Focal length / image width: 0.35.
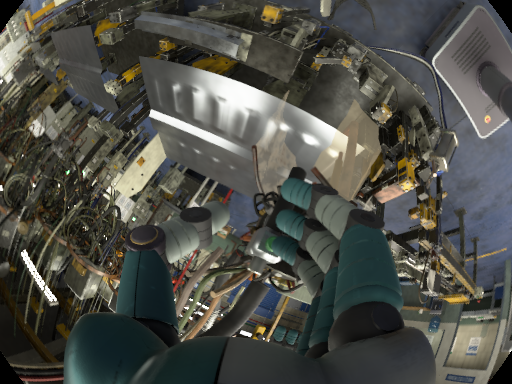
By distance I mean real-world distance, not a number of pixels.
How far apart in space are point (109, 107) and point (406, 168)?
6.319 ft

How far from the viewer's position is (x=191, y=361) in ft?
0.080

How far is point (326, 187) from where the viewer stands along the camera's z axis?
0.526 feet

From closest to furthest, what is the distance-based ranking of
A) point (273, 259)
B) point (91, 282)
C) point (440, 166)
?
point (273, 259) → point (440, 166) → point (91, 282)

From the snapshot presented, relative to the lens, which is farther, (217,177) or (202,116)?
(217,177)

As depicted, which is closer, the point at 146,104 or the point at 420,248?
the point at 420,248

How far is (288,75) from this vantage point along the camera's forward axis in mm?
520

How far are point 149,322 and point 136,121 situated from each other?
151.9 cm

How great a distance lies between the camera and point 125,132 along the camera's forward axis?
3.507ft

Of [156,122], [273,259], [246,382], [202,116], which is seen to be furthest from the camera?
[156,122]

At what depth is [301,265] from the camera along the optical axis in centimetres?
17.3

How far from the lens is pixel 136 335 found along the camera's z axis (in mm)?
38

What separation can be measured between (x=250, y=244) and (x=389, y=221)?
99.38 inches

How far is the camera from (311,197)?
15.7cm

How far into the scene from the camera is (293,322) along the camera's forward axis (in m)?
6.309

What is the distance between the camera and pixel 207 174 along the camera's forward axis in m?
1.323

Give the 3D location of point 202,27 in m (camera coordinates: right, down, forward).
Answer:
(-0.192, -0.591, 0.441)

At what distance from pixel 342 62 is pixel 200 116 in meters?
0.651

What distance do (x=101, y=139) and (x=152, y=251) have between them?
3.910m

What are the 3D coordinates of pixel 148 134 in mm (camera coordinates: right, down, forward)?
(-2141, -1145, 3050)

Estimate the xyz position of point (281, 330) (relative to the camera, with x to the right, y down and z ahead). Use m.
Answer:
(0.061, 0.333, 0.345)

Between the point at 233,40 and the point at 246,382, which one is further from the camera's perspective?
the point at 233,40

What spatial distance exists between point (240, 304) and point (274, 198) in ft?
0.948
